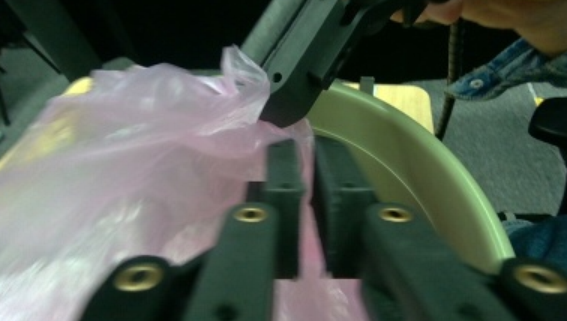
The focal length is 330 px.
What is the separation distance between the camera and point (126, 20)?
1.254 m

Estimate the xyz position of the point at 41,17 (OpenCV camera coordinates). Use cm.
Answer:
(-91.8, -54.3, 120.7)

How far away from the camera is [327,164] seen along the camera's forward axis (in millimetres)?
95

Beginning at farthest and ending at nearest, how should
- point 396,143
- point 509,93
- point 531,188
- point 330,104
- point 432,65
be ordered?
point 509,93 → point 432,65 → point 531,188 → point 330,104 → point 396,143

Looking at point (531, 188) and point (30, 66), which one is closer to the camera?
point (531, 188)

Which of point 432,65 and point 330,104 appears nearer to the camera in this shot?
point 330,104

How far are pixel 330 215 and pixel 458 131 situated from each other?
4.246 feet

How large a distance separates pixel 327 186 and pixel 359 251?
0.71 inches

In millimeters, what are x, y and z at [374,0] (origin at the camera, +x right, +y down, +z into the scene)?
(27, -48, 97)

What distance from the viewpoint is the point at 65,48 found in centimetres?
131.5

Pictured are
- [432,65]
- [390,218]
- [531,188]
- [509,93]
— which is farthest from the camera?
[509,93]

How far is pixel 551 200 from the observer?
3.296ft

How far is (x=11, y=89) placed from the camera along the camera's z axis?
5.910 feet

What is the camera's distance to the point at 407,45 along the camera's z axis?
1.129m

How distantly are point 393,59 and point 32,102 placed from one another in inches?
71.28

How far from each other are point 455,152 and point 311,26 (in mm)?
1216

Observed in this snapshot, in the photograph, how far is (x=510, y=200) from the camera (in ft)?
3.336

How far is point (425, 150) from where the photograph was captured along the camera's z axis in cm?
14.7

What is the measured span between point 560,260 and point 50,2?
5.226 feet

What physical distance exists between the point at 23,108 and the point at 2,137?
0.702ft

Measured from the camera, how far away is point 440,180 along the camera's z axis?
0.464 ft

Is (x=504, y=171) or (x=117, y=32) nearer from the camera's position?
(x=504, y=171)

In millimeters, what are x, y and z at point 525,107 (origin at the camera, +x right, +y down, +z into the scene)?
(920, -202, 1244)
